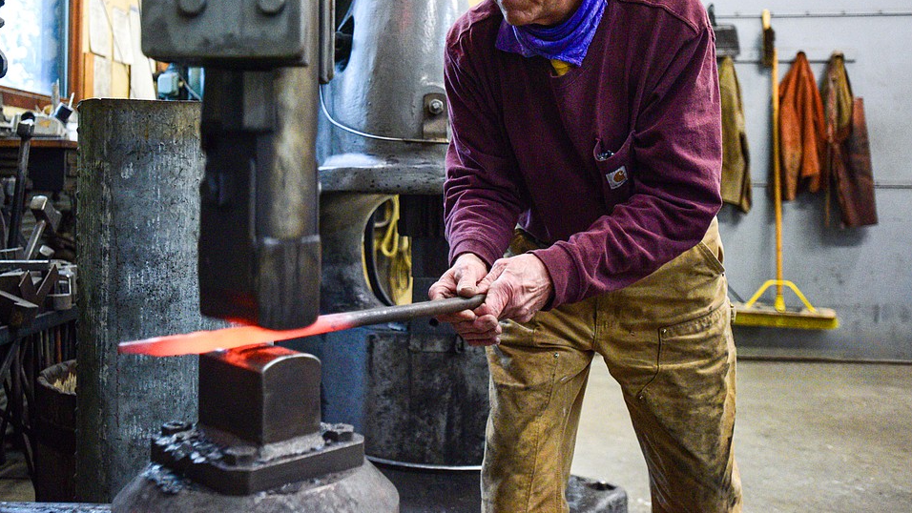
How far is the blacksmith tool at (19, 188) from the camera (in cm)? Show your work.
Edges: (27, 111), (10, 247)
Physical size across the view ≈ 39.4 cm
Size in pixels = √((27 - 10)² + (247 - 111)²) = 137 px
Focal length ≈ 870 px
Depth = focal length × physical size / size in pixels = 870 × 39.4 / 137 = 250.2 cm
